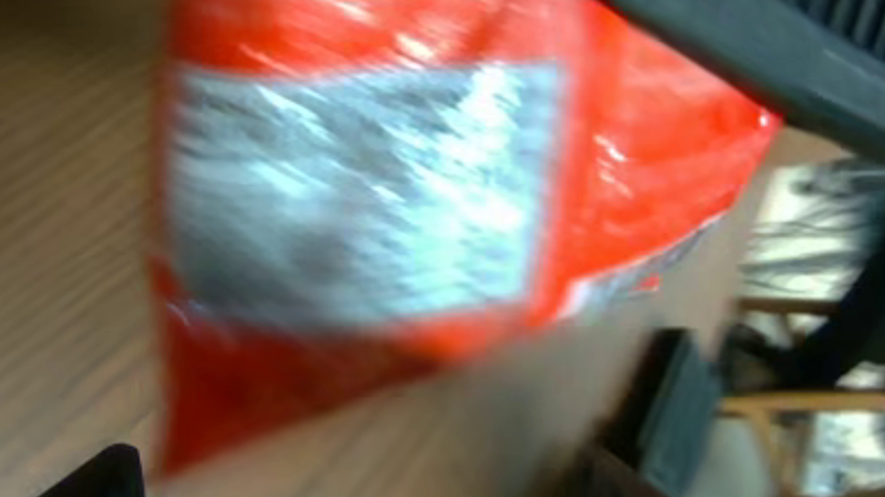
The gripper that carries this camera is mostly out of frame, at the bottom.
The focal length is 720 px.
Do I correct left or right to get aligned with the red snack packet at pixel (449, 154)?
Right

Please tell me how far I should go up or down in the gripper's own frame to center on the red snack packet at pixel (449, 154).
Up by 4.5 centimetres

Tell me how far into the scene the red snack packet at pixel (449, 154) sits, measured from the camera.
Approx. 7.7 centimetres

